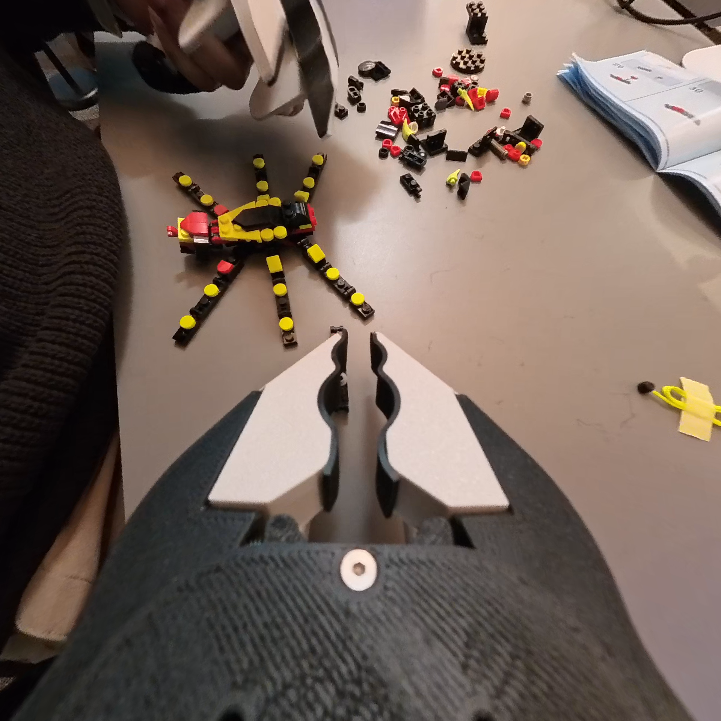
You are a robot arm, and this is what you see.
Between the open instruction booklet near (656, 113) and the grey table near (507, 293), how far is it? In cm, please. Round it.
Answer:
21 centimeters.
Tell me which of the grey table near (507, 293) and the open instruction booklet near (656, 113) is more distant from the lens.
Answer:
The open instruction booklet.
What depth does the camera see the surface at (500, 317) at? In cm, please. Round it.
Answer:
19 centimeters.
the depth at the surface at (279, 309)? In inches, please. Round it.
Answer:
7 inches.
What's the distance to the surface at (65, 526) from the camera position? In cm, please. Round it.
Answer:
16 centimeters.
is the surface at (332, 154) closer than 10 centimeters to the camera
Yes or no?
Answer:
No.
